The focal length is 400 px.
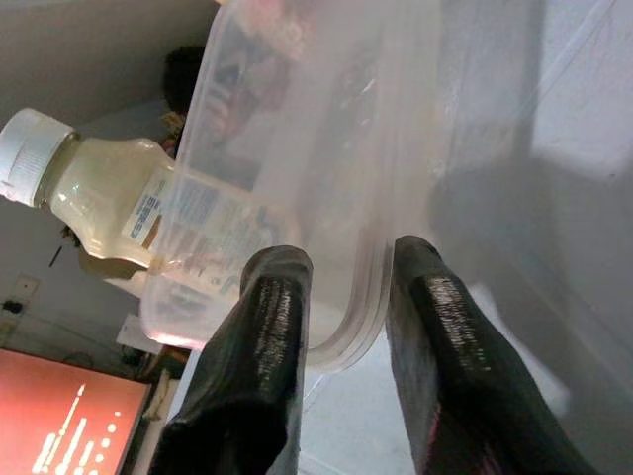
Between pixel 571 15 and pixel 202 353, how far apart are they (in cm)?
14.2

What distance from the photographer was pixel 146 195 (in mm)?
176

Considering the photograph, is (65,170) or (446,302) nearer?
(446,302)

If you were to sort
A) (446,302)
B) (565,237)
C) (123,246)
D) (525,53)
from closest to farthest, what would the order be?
(446,302), (565,237), (525,53), (123,246)

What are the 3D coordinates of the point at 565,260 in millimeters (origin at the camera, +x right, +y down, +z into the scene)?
(61, 7, 98)

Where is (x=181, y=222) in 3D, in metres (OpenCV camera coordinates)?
(-0.063, -0.005, 0.188)

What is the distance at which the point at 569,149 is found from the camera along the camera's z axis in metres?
0.11

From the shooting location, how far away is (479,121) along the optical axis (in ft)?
0.45

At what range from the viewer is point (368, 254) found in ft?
0.32

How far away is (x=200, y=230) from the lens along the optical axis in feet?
0.62

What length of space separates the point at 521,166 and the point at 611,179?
0.083 feet

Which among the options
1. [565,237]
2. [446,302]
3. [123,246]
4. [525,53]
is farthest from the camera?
[123,246]

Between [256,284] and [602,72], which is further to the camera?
[602,72]

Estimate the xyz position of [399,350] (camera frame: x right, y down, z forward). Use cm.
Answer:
(1.7, 2.4, 8.2)

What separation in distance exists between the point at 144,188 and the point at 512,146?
5.71 inches

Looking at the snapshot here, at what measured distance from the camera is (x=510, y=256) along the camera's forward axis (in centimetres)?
11.1

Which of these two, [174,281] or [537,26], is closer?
[537,26]

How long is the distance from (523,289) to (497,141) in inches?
1.98

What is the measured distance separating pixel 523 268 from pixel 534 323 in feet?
0.05

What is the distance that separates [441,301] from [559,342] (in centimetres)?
4.6

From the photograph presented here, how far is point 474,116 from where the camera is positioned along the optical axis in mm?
137

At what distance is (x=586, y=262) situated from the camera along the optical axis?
94 millimetres

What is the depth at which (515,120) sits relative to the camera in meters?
0.13
